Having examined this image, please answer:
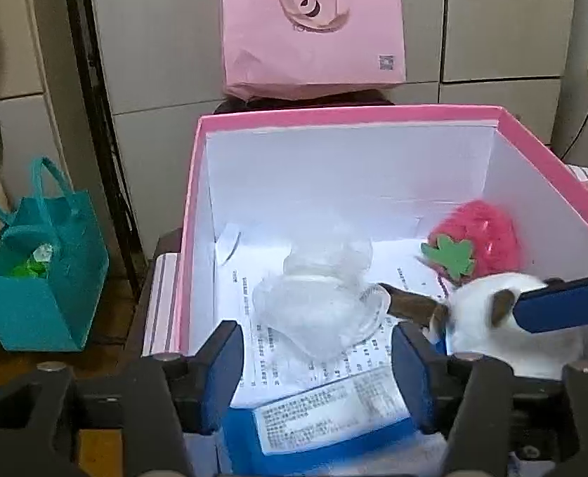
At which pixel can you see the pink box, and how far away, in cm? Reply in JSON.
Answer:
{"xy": [341, 119], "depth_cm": 32.1}

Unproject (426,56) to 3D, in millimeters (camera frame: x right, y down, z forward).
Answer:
(277, -382, 1034)

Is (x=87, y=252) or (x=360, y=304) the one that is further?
(x=87, y=252)

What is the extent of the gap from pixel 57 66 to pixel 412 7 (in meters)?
0.788

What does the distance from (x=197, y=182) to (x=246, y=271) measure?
10.7 centimetres

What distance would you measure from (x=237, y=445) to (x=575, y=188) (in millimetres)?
217

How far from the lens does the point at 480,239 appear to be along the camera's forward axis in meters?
0.320

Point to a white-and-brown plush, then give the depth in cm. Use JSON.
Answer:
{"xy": [489, 307], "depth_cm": 23.6}

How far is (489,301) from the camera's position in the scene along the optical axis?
0.237 meters

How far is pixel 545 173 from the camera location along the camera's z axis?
283 mm

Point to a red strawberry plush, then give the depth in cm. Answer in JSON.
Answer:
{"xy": [475, 240], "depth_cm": 32.1}

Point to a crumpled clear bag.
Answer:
[317, 293]

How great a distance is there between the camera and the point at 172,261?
0.390 metres

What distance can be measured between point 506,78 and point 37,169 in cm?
100.5

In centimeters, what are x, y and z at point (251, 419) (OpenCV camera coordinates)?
(-2.1, 8.8, 24.4)

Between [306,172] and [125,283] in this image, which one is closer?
[306,172]

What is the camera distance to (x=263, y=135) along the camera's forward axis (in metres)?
0.322

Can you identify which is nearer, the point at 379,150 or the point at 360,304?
the point at 360,304

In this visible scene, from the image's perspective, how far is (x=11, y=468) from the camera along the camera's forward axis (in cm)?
5.8

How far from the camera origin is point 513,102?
113.8 centimetres

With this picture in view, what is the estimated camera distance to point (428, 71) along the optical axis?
41.52 inches
